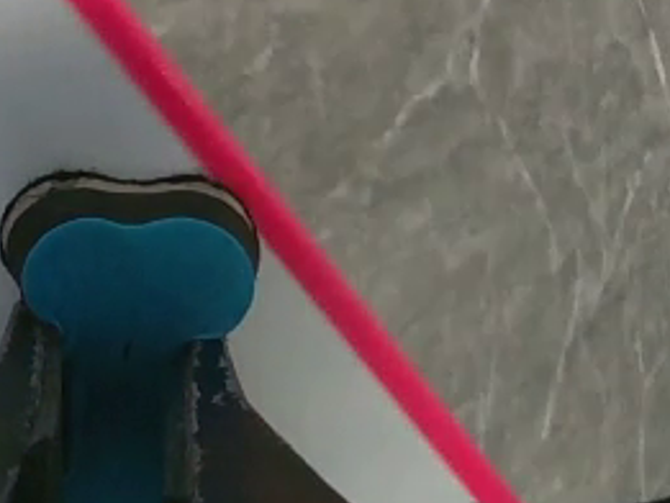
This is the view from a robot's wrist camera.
- Pick the nearer of the blue eraser at (127, 273) and the surface at (540, 109). Tell me briefly.
- The closer one is the blue eraser at (127, 273).
- Pick the nearer of the surface at (278, 337) and the surface at (21, 16). Tell me briefly.
- The closer one is the surface at (21, 16).
- Pick the nearer of the surface at (465, 427) and the surface at (201, 224). Tell me briefly.
- The closer one is the surface at (201, 224).
- Pick the nearer of the surface at (601, 91) and the surface at (206, 340). Tell me briefly.
- The closer one is the surface at (206, 340).
